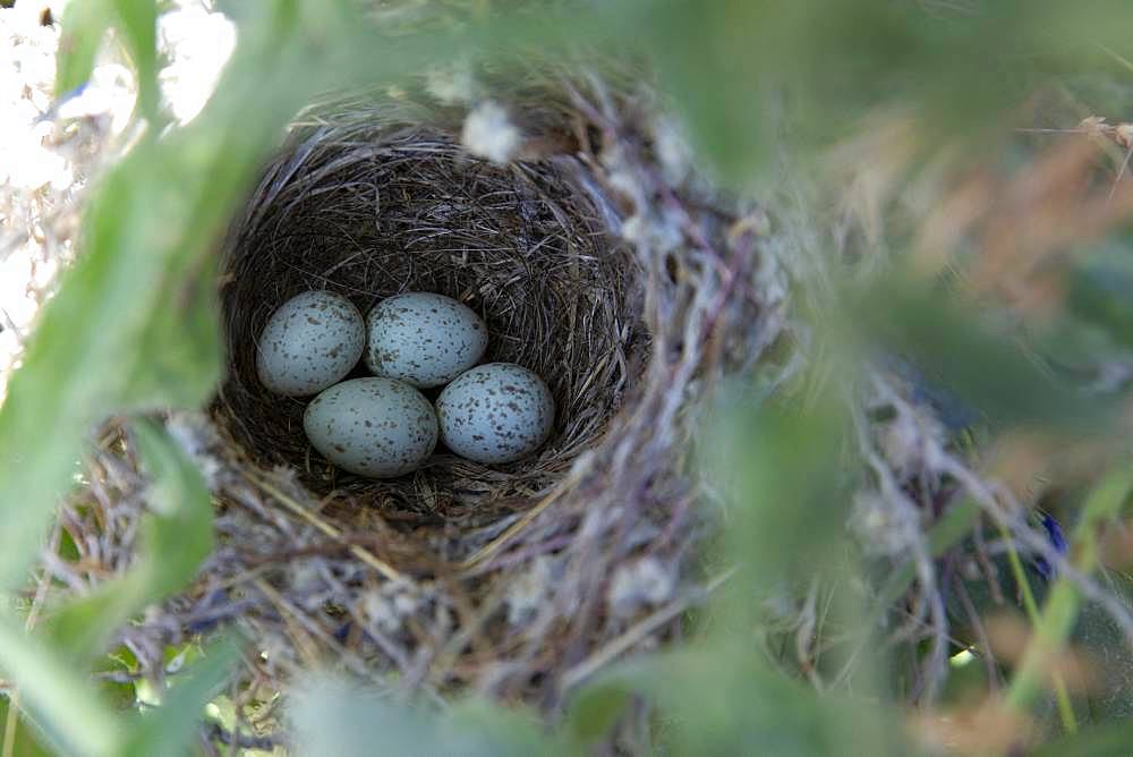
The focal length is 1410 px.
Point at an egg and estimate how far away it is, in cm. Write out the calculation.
Position in the image: (372, 426)
Endpoints: (303, 417), (436, 435)
Apparent span = √((436 − 303)² + (435 − 417)²) = 134 px
Physical span ≈ 2.0 cm
Depth = focal length × physical span ÷ apparent span = 1410 × 2.0 ÷ 134 = 21.0 cm
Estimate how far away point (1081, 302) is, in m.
0.132
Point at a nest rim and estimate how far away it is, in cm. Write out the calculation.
Position in the image: (453, 251)
Endpoints: (232, 234), (644, 363)
Apparent span = √((644 − 232)² + (363 − 234)²) = 432 px
Physical span ≈ 6.7 cm
Depth = focal length × physical span ÷ apparent span = 1410 × 6.7 ÷ 432 = 21.9 cm
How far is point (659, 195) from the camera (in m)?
0.161
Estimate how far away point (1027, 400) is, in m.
0.120
